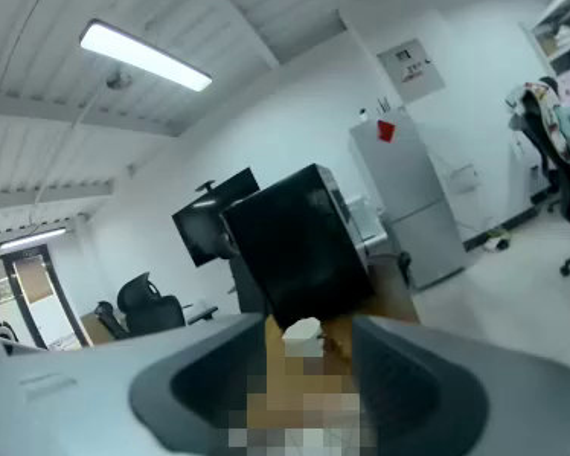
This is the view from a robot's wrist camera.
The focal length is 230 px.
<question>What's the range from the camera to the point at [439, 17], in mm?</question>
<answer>The depth is 1483 millimeters.</answer>
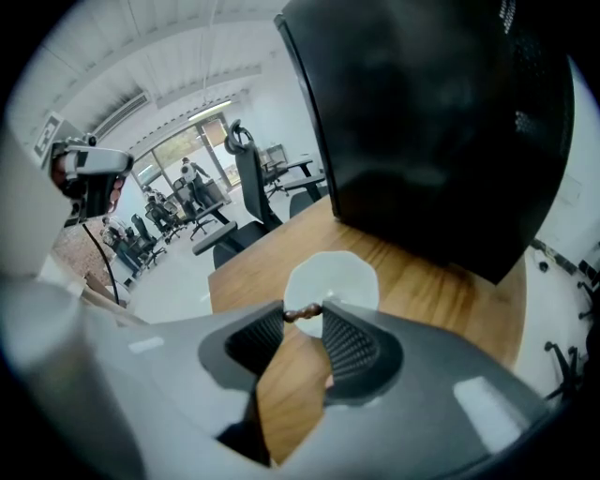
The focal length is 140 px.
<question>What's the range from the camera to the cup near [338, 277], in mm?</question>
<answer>The depth is 183 millimeters.</answer>
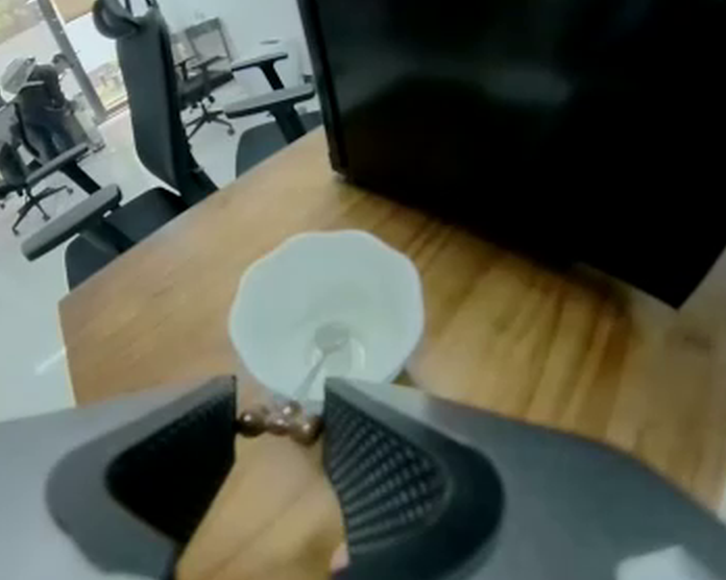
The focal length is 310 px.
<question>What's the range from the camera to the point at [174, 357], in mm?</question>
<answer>The depth is 245 millimeters.</answer>
